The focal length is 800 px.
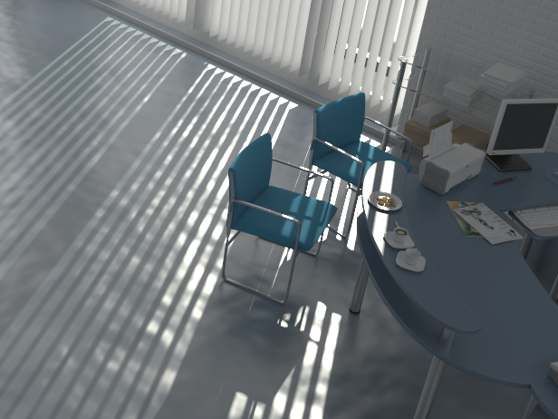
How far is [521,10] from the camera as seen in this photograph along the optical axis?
522 centimetres

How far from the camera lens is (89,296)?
424 centimetres

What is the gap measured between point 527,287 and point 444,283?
0.53 metres

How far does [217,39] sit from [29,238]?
3.07m

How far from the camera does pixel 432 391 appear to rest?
10.8 ft

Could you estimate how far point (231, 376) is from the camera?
3911mm

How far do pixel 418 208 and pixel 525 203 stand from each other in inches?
24.4

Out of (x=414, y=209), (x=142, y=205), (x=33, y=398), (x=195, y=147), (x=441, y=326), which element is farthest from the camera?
(x=195, y=147)

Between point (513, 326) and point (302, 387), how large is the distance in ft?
3.62

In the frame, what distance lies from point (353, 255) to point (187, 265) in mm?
1021

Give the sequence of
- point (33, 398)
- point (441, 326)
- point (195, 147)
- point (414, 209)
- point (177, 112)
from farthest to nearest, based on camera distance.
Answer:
1. point (177, 112)
2. point (195, 147)
3. point (414, 209)
4. point (33, 398)
5. point (441, 326)

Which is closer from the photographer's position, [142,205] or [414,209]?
[414,209]

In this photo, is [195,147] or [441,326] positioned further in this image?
[195,147]

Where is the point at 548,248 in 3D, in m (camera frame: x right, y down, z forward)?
(1.64, 0.24, 4.92)

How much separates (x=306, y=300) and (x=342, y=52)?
103 inches

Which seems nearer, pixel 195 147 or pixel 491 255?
pixel 491 255

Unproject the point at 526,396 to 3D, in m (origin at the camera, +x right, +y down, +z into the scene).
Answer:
(1.24, 0.93, 4.09)

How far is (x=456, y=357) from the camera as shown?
3.11 meters

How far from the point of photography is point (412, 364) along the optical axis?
4169 mm

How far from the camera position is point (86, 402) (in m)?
3.66

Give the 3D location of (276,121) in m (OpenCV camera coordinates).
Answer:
(-0.02, -0.68, 6.22)

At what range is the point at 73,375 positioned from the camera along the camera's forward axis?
3.78 meters

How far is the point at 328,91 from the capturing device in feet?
21.9
